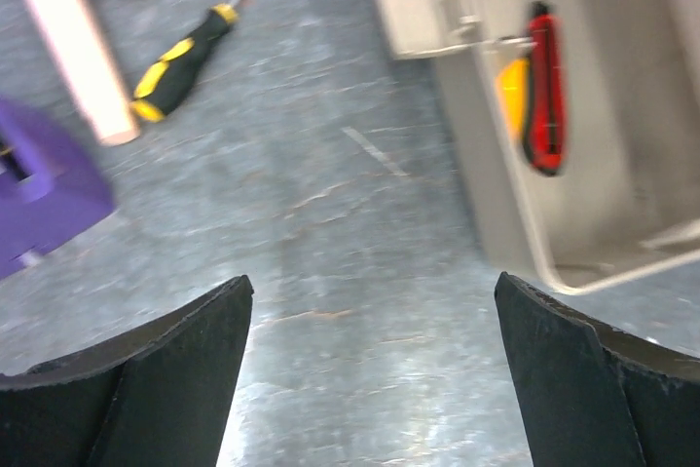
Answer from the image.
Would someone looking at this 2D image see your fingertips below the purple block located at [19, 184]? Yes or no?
Yes

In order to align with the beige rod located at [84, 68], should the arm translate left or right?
left

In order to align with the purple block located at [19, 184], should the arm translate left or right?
left

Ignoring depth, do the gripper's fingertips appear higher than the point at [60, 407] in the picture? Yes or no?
Yes

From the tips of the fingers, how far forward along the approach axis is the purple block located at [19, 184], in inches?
3.7

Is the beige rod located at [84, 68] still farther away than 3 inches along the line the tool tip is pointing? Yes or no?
Yes

